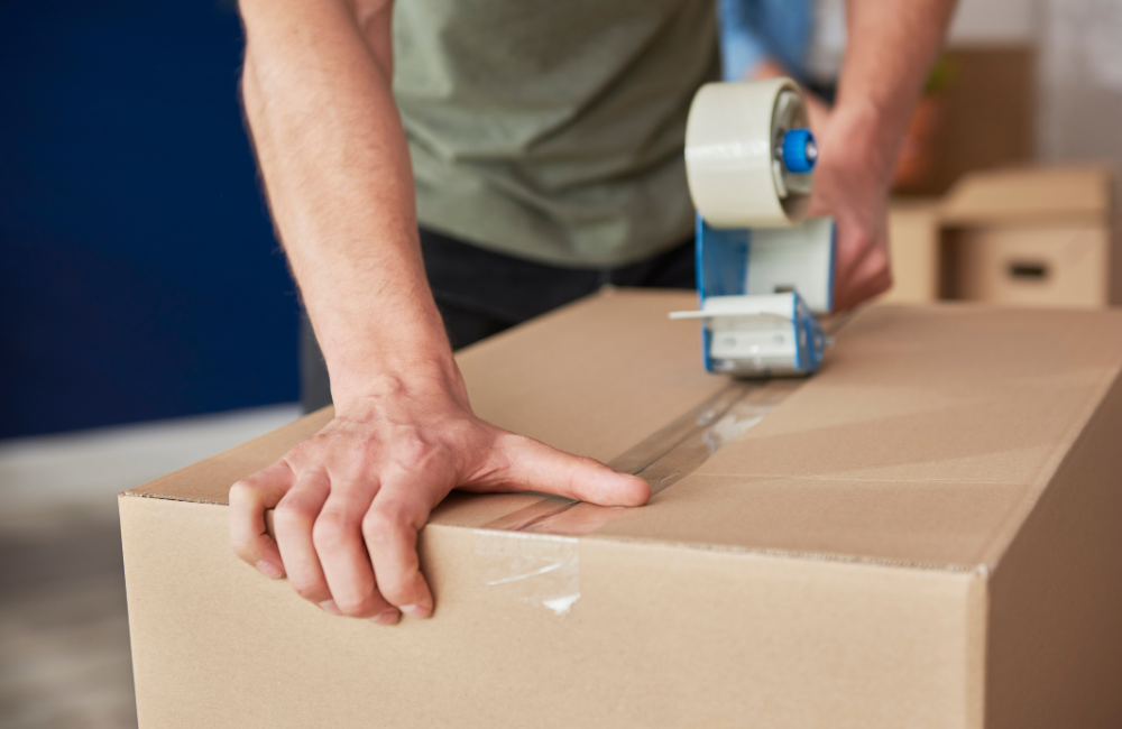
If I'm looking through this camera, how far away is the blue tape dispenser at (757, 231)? 3.4 ft.
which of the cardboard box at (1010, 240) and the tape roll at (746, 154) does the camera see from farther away The cardboard box.
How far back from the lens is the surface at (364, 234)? 2.9 ft.
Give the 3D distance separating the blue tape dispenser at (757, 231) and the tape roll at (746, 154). 0.4 ft.
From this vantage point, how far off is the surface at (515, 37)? 4.0 ft.
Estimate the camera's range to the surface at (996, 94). 8.7 ft.
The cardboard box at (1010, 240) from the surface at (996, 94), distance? 1.9 ft.
